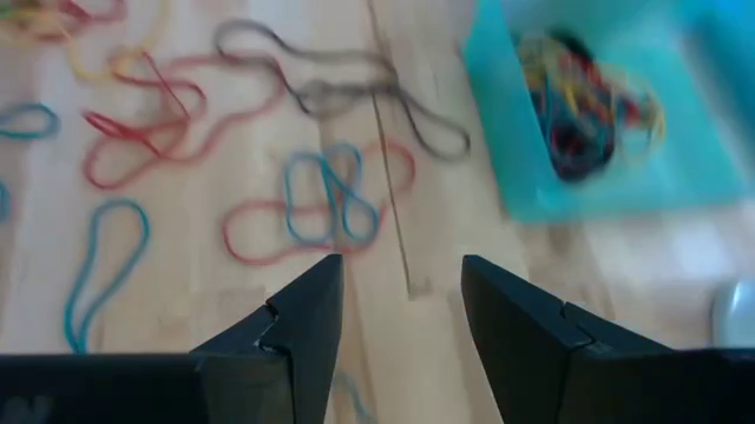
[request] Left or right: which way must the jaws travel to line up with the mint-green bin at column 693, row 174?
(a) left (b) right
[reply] b
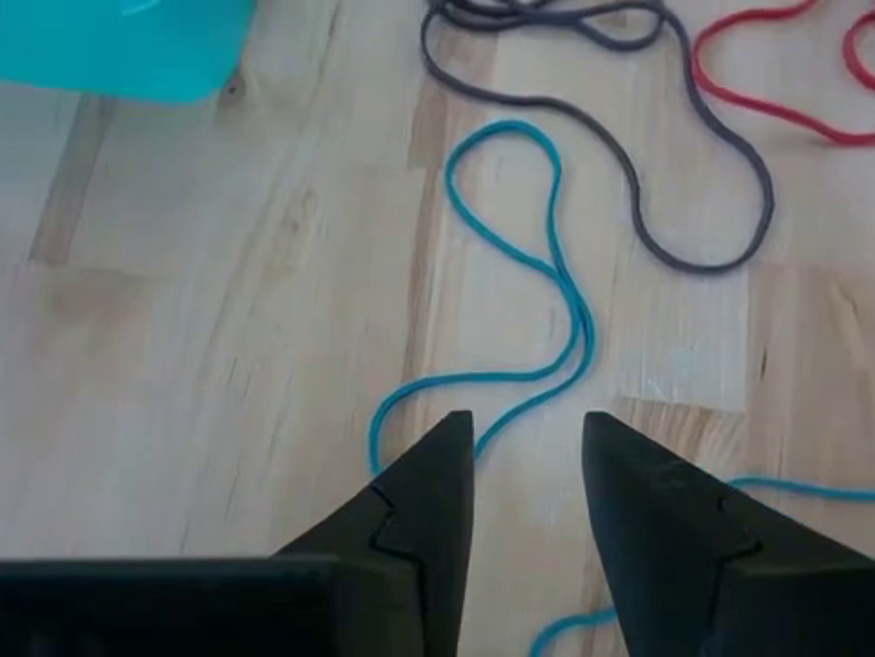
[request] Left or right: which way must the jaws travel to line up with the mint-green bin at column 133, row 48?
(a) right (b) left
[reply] b
